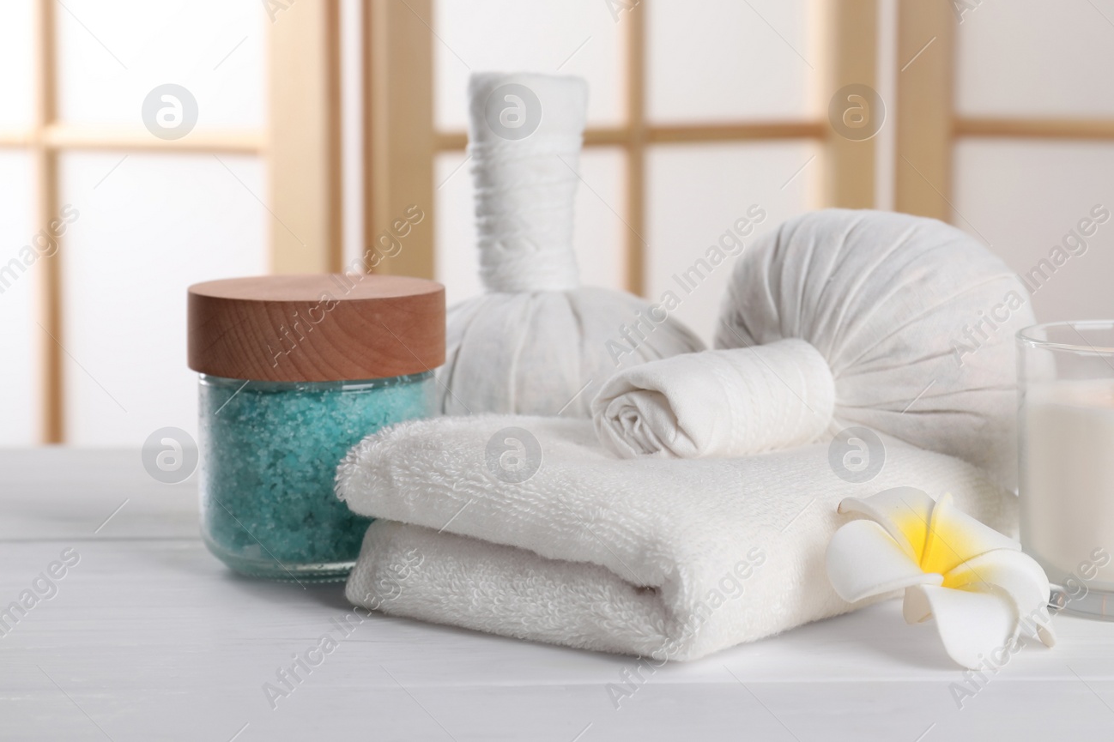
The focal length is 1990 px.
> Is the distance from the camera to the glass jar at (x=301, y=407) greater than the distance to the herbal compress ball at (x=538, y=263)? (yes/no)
no
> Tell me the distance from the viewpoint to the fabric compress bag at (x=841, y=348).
68.1 cm from the camera.
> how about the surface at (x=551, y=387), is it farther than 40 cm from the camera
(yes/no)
yes
